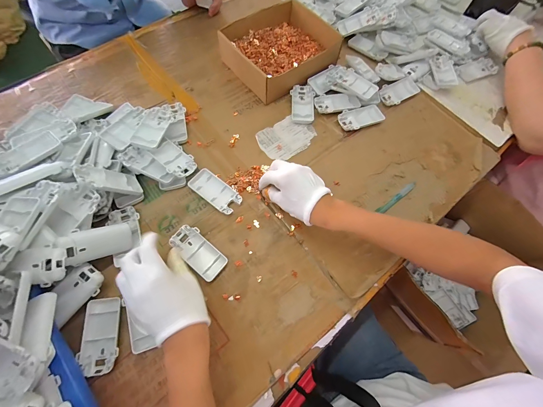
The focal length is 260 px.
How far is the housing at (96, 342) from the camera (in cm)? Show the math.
Opposite edges: (100, 298), (96, 376)
Actual span ≈ 11.2 cm
Span in the image = √((100 - 96)² + (376 - 298)²) = 78 px
Depth = focal length × actual span / span in the image = 260 × 11.2 / 78 = 37.3 cm
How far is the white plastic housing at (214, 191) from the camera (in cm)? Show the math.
Opposite edges: (190, 179), (233, 212)
Actual span ≈ 9.6 cm
Span in the image = √((233 - 190)² + (212 - 179)²) = 54 px
Depth = focal length × actual span / span in the image = 260 × 9.6 / 54 = 46.2 cm
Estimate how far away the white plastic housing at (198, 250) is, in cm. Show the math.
Opposite edges: (177, 230), (219, 273)
Actual span ≈ 9.8 cm
Span in the image = √((219 - 177)² + (273 - 230)²) = 60 px
Depth = focal length × actual span / span in the image = 260 × 9.8 / 60 = 42.5 cm
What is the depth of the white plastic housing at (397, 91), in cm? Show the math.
Opposite edges: (380, 100), (417, 85)
Actual span ≈ 8.8 cm
Span in the image = √((417 - 380)² + (100 - 85)²) = 40 px
Depth = focal length × actual span / span in the image = 260 × 8.8 / 40 = 57.2 cm
